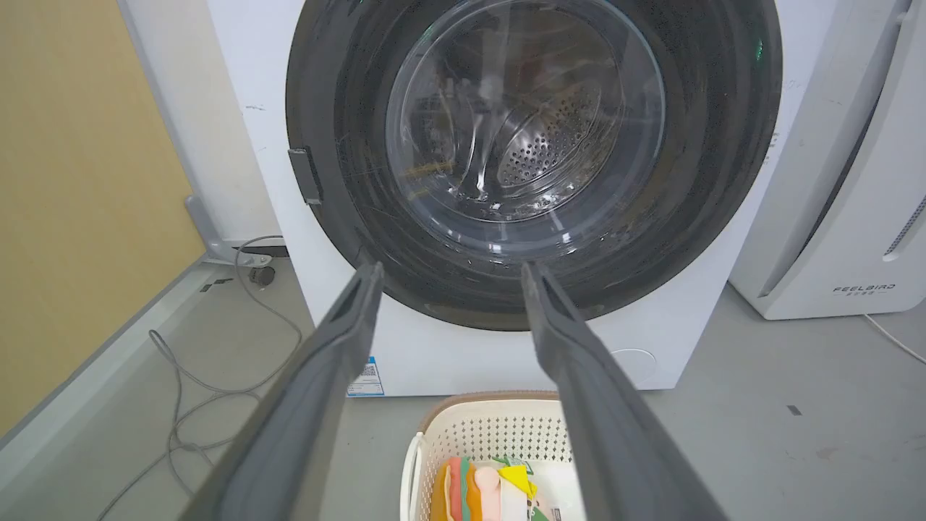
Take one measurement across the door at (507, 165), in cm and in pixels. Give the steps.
Real size ≈ 48.3 cm
Edges: (292, 165), (760, 165)
Apparent size = 760 - 292 = 468 px
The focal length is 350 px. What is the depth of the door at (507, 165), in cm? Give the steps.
Distance = focal length · real size / apparent size = 350 · 48.3 / 468 = 36.1 cm
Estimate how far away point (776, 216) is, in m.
0.718
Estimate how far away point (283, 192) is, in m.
0.421
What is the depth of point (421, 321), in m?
0.537
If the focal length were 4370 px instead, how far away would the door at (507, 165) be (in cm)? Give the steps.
Distance = focal length · real size / apparent size = 4370 · 48.3 / 468 = 451.0 cm
